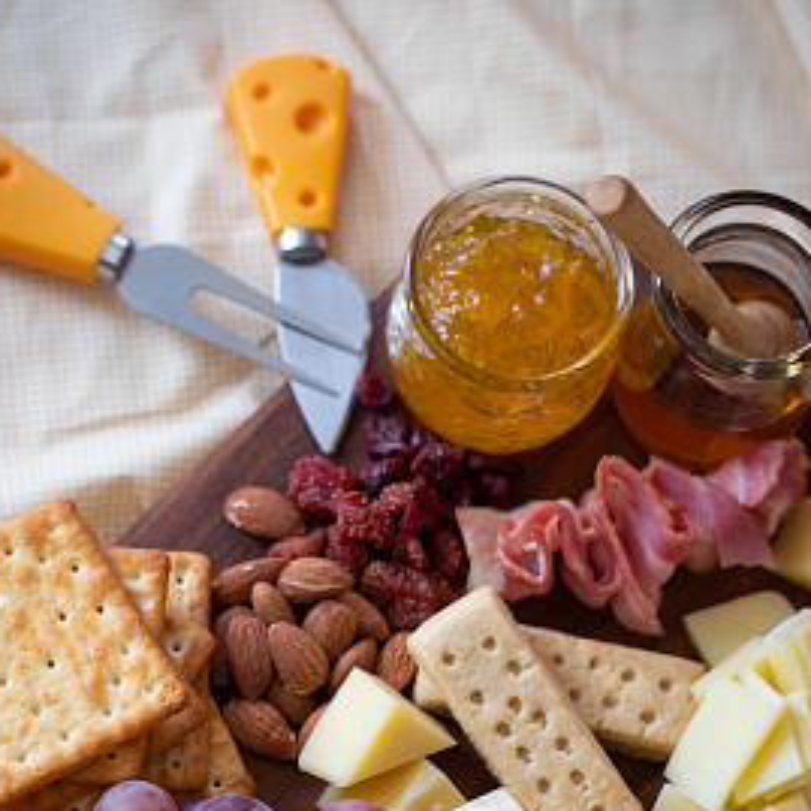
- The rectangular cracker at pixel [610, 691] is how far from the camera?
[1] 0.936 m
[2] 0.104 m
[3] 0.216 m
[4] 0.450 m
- [4]
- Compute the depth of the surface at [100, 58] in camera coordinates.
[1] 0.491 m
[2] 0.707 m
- [1]
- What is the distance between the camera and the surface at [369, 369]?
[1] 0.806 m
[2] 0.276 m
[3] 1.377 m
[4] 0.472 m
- [4]
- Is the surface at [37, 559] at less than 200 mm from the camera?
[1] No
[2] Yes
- [1]
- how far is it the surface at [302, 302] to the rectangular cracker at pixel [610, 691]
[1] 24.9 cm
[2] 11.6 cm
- [2]
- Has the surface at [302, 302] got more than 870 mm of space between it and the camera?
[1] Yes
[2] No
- [2]
